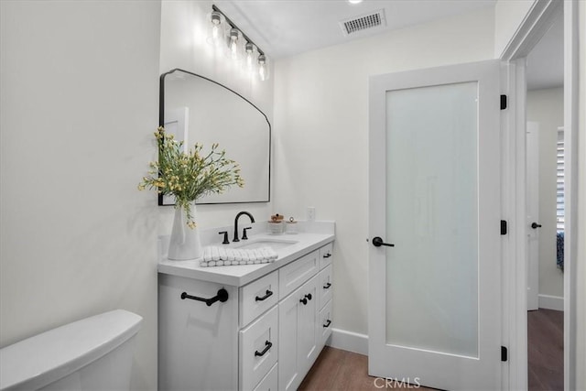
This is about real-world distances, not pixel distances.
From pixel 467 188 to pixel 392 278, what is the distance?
763mm

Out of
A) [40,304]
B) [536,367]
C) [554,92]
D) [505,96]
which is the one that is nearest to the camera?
[40,304]

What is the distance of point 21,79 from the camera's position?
82 centimetres

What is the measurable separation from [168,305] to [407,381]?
1604 millimetres

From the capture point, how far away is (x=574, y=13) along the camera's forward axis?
891 millimetres

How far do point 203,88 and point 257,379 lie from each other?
1.63 meters

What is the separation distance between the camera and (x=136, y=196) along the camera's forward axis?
46.1 inches

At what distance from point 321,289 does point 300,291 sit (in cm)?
43

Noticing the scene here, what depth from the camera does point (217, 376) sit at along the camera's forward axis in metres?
1.15

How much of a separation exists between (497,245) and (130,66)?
2.14 metres

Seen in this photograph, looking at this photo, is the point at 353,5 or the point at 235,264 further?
the point at 353,5

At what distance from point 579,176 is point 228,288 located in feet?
4.18

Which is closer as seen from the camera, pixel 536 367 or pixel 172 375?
pixel 172 375

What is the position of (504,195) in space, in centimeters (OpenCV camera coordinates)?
(127, 0, 165)

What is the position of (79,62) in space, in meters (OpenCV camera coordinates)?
(-0.75, -0.47, 0.96)

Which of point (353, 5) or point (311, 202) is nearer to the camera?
point (353, 5)

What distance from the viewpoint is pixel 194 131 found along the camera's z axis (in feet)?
5.41

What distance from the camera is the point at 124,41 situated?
44.0 inches

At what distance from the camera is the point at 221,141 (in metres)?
1.89

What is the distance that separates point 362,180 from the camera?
2.21 meters

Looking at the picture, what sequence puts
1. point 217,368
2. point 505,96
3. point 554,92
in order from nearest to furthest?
point 217,368 < point 505,96 < point 554,92

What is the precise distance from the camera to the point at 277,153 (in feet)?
8.31

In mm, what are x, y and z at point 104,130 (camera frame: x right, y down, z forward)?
(-715, -247, 1045)
